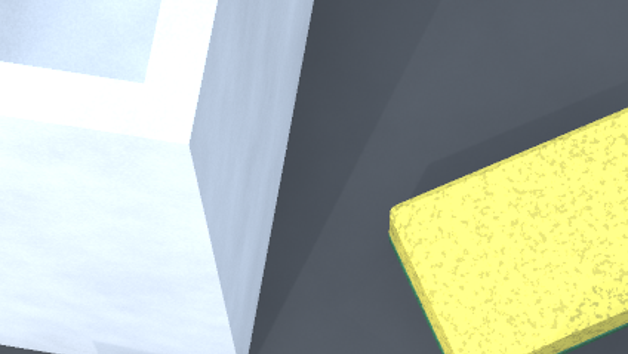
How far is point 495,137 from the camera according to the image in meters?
0.675

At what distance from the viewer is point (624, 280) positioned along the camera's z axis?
62.9 centimetres

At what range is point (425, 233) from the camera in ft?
2.083

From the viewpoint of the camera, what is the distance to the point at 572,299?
62.7cm

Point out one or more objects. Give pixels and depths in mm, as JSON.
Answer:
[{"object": "sponge", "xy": [557, 246], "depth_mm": 633}]

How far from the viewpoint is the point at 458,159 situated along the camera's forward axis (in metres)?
0.673

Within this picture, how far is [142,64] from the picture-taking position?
0.682 m

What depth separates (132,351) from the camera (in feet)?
2.080
